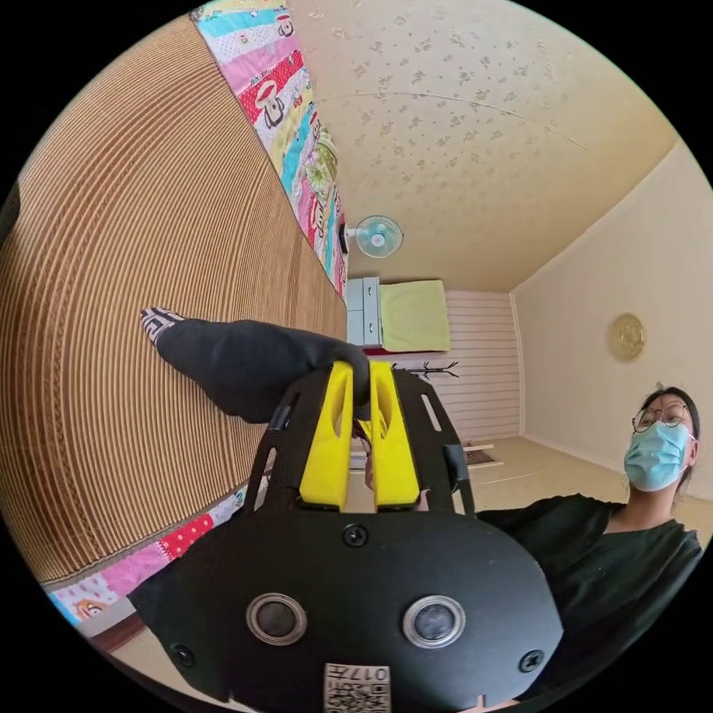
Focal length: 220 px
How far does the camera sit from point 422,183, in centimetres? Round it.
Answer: 150 centimetres
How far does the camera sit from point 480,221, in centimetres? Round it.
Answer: 184 centimetres
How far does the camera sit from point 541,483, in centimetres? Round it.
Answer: 148 centimetres
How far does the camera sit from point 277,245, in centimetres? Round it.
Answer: 71 centimetres
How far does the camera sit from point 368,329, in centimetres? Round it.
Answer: 295 centimetres
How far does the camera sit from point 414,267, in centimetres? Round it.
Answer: 286 centimetres
